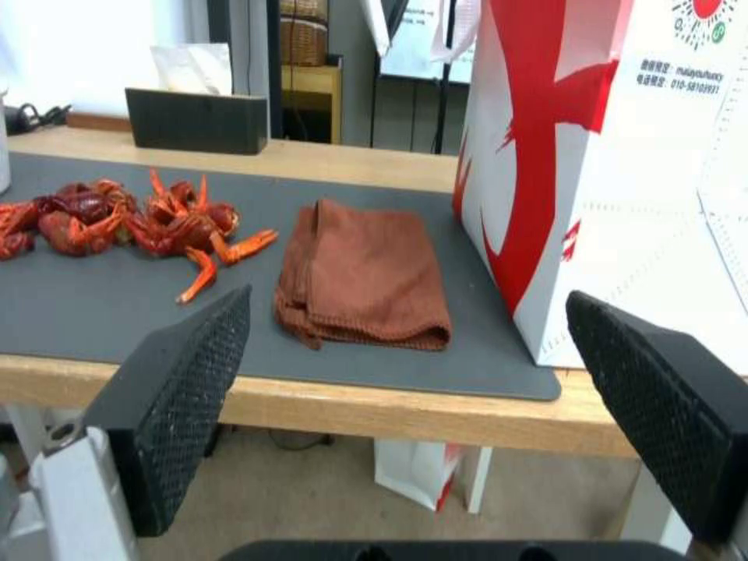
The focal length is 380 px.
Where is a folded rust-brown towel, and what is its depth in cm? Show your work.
Position in the image: (363, 276)
Endpoints: (280, 273), (441, 276)
Apparent size = √((441 − 280)² + (276 − 273)²) = 161 px
True size ≈ 14.7 cm
Depth = focal length × true size ÷ apparent size = 380 × 14.7 ÷ 161 = 34.7 cm
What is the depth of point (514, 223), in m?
0.316
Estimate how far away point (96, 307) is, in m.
0.293
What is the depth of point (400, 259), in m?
0.371
